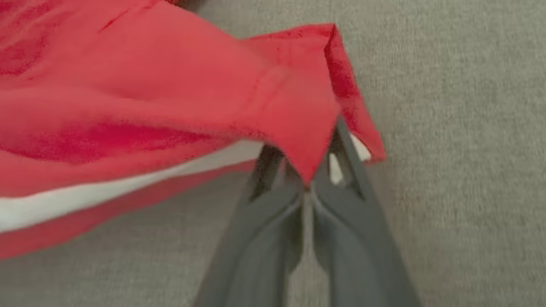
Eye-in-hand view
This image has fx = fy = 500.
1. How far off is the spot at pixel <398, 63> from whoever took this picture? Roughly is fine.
around 0.20 meters
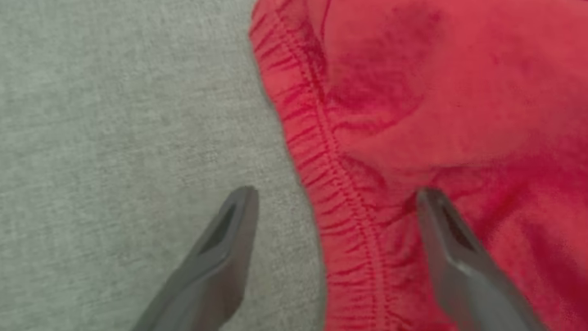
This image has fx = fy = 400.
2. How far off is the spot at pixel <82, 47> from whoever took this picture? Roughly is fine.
around 0.14 meters
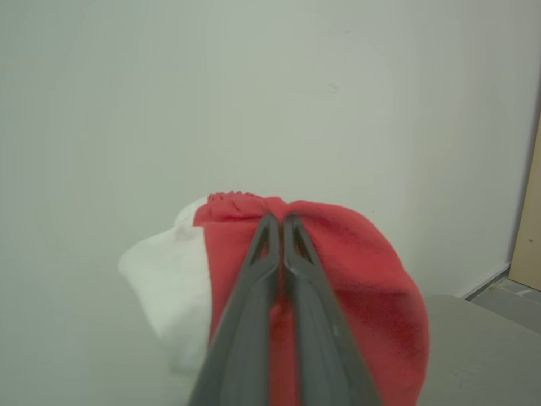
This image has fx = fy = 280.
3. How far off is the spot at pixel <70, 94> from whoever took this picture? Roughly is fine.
around 0.38 meters
